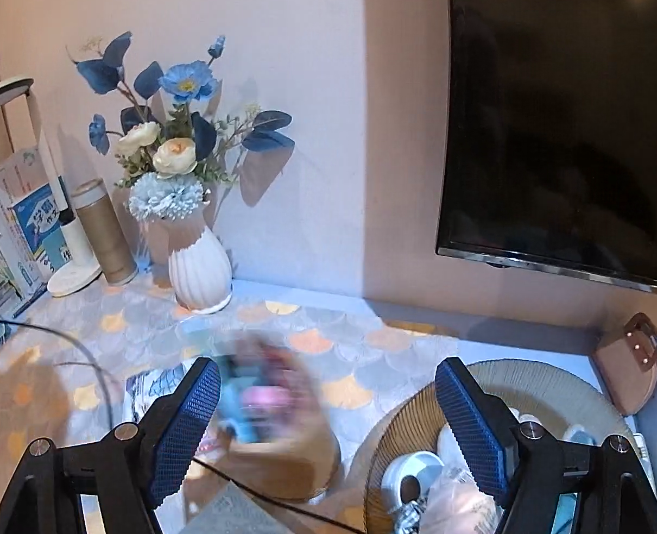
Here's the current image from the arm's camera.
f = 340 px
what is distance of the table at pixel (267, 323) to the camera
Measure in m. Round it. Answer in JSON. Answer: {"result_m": 0.46}
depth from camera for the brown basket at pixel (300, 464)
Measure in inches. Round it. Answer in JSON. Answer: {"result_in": 11}
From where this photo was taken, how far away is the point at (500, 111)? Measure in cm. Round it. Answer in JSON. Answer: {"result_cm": 21}
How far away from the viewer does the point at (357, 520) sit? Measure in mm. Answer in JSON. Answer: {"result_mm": 235}
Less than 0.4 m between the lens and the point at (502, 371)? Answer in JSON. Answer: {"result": true}
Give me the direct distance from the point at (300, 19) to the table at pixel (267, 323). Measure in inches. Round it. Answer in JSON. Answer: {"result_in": 15}
